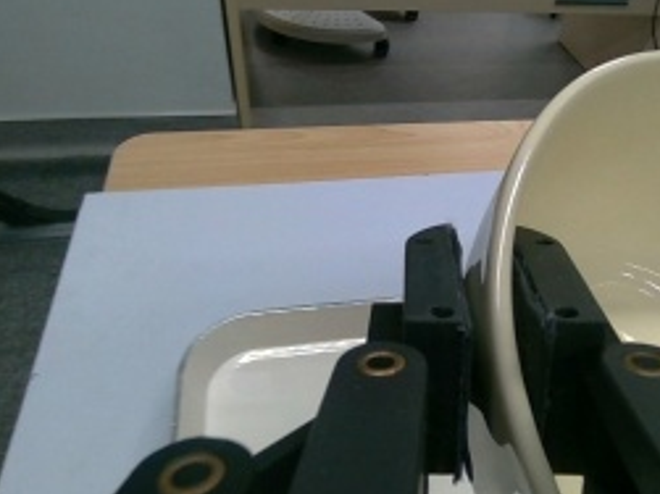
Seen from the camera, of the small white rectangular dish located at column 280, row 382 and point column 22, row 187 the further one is point column 22, row 187.
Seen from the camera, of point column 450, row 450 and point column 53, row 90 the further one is point column 53, row 90.
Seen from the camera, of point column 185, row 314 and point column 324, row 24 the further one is point column 324, row 24.
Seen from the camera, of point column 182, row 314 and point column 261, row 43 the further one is point column 261, row 43.
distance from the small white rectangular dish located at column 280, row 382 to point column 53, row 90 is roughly 129 cm
